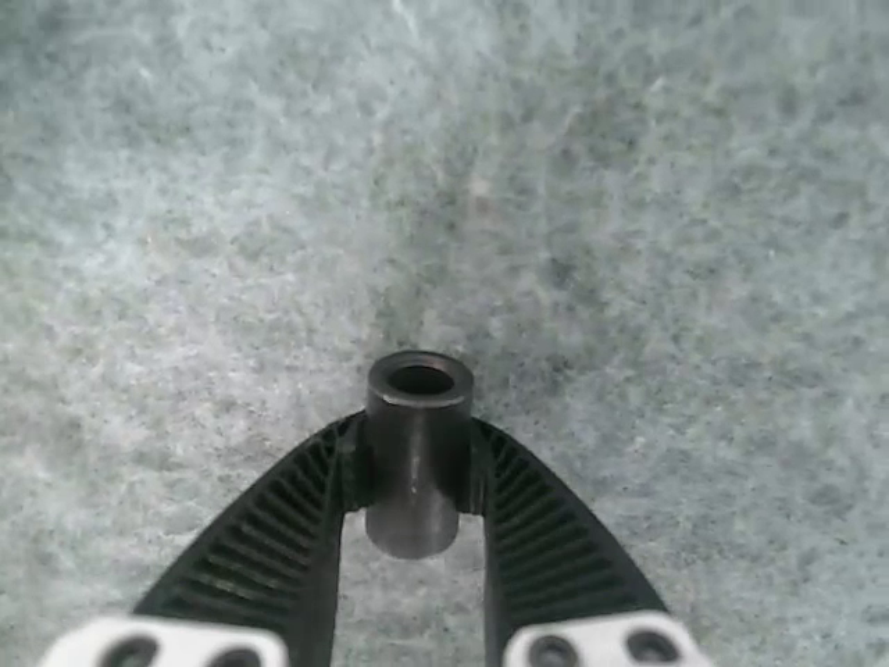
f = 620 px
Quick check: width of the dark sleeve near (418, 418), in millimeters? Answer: Just about 21 millimeters.
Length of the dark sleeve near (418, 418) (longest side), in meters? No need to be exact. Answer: It measures roughly 0.04 meters.
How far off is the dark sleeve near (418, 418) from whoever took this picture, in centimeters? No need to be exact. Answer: 11 centimeters or so.
